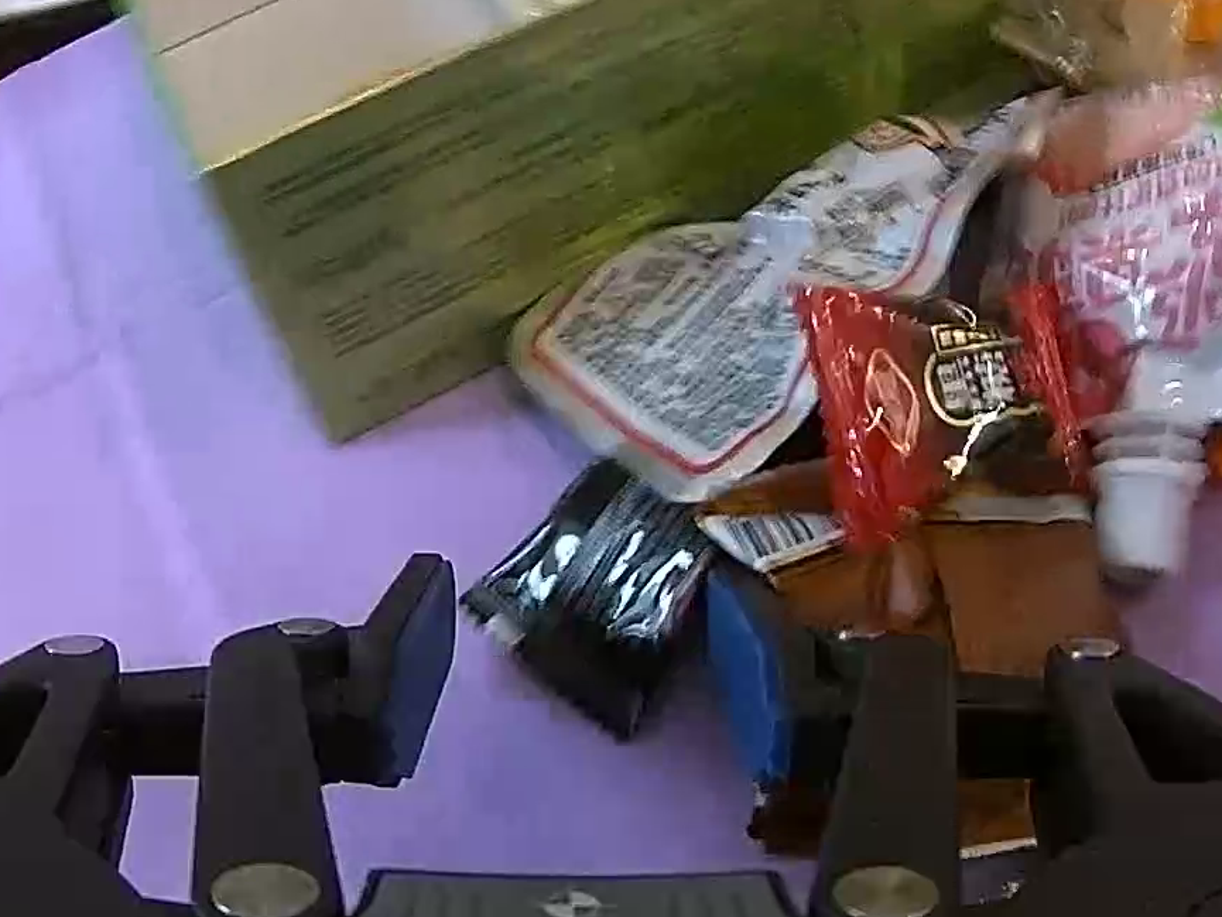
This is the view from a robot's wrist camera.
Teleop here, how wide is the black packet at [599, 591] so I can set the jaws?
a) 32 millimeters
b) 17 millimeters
a
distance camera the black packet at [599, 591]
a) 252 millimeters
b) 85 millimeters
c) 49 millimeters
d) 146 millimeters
d
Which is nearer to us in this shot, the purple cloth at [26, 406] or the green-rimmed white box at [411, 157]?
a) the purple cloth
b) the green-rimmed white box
b
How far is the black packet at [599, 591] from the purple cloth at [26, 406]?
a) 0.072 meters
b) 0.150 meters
b
